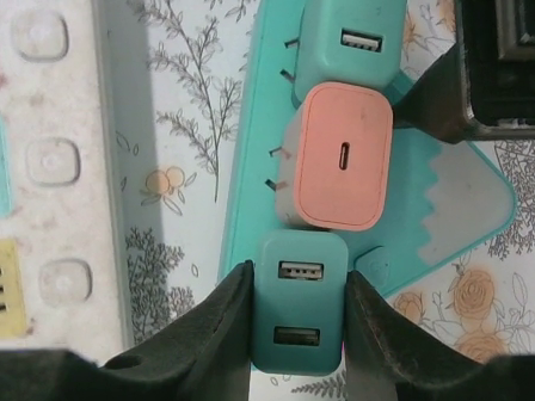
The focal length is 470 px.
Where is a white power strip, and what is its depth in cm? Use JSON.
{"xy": [60, 296], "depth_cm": 16.2}
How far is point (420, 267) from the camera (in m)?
0.178
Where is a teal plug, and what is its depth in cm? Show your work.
Location: (301, 266)
Opposite edges: (294, 374), (303, 230)
Size in pixels = sqrt((303 - 294)^2 + (374 - 230)^2) = 144 px
Actual size ≈ 3.8 cm
Depth = focal length * actual size / size in pixels = 470 * 3.8 / 144 = 12.4 cm
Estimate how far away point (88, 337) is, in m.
0.168
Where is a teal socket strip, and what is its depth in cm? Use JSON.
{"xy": [450, 201], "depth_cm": 18.5}
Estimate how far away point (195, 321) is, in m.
0.097
